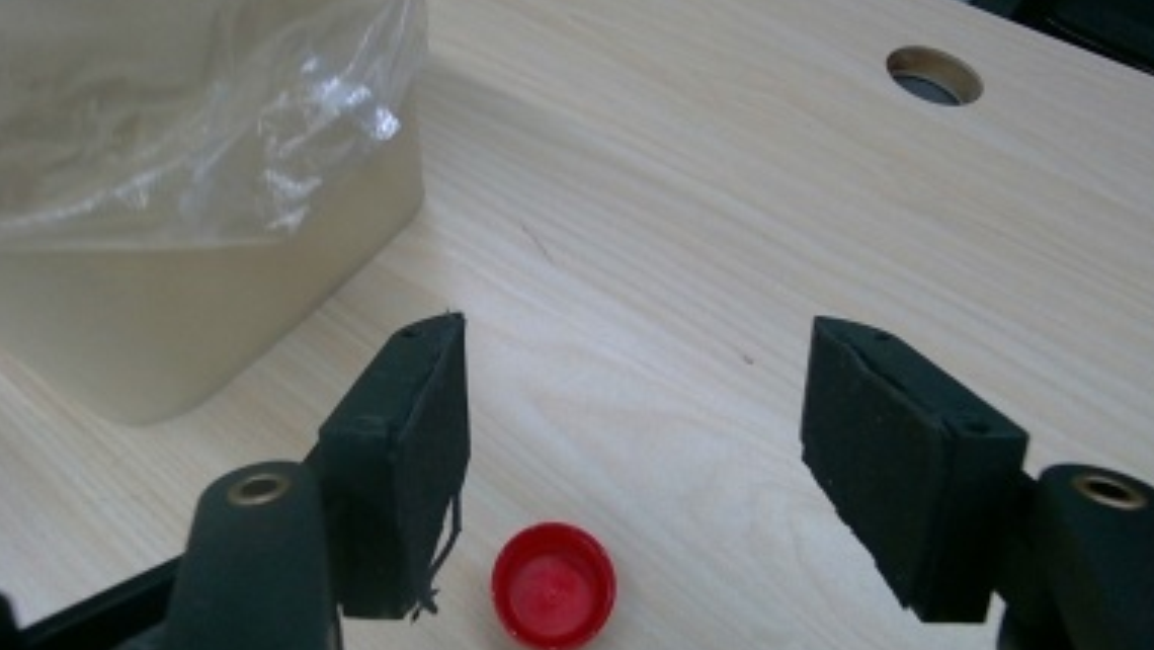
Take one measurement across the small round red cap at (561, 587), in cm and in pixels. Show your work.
True span ≈ 3.2 cm
Edge pixels: (493, 587), (614, 587)
Span in the image = 614 − 493 = 121 px
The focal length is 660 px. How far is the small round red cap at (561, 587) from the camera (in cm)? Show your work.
Depth = focal length × true span ÷ span in the image = 660 × 3.2 ÷ 121 = 17.5 cm
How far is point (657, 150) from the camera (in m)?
0.288
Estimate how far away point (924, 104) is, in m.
0.322
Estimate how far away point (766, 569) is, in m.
0.191
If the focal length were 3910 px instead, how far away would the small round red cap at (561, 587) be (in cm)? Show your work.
Depth = focal length × true span ÷ span in the image = 3910 × 3.2 ÷ 121 = 103.4 cm
